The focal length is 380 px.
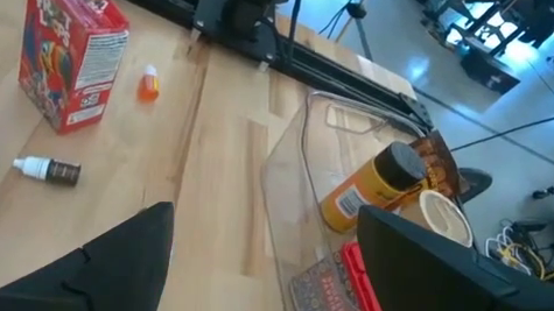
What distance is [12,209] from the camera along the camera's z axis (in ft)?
0.861

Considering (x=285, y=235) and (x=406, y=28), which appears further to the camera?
(x=406, y=28)

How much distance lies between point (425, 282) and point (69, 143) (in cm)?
32.4

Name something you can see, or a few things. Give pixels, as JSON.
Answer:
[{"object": "clear bin", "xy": [380, 186]}]

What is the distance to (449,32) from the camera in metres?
4.358

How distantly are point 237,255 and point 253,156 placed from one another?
12.7 cm

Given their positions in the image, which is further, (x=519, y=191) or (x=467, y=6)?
(x=467, y=6)

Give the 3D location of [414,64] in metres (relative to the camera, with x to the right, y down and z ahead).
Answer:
(1.205, -0.805, 3.475)

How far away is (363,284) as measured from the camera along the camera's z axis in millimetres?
292

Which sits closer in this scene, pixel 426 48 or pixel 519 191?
pixel 519 191

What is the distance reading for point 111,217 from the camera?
30.1cm

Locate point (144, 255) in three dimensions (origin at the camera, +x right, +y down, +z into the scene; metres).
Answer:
(-0.029, 0.022, 0.079)

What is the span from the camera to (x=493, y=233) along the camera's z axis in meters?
2.387

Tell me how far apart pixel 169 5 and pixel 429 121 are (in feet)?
1.557

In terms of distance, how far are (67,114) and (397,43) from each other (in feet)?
12.032

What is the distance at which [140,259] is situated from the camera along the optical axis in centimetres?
7.7

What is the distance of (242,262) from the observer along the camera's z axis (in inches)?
13.53

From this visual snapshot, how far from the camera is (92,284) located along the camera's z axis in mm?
59
